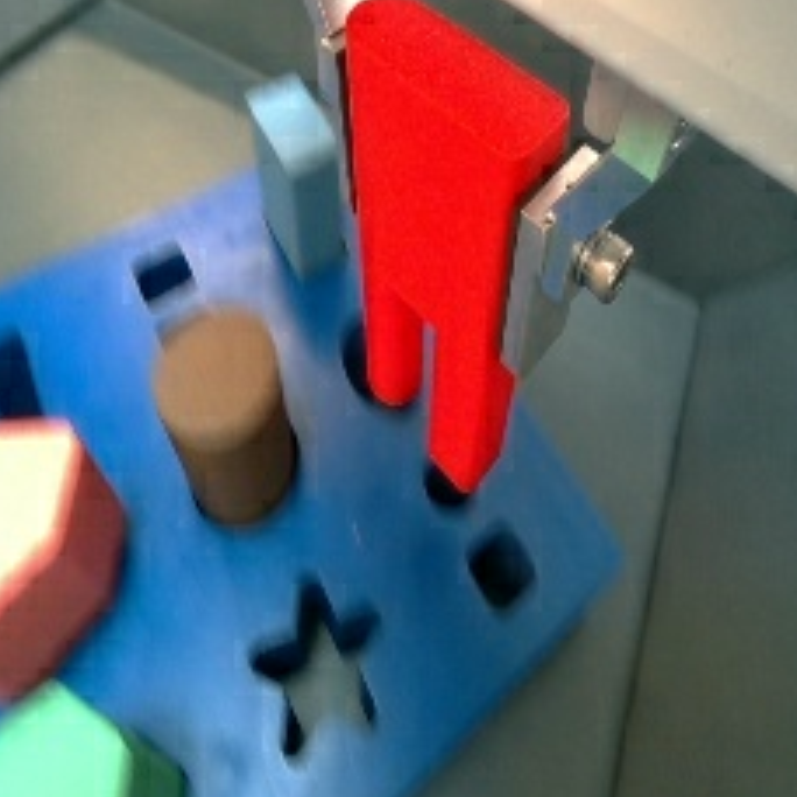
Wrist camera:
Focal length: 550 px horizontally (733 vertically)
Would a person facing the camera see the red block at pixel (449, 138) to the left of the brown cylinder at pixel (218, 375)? Yes
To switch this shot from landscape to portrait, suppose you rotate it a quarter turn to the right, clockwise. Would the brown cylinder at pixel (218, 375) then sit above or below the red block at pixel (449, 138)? Above
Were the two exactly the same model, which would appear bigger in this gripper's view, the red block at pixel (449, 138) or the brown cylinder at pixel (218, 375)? The red block
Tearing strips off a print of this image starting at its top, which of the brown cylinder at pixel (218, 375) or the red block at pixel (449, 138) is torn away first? The red block
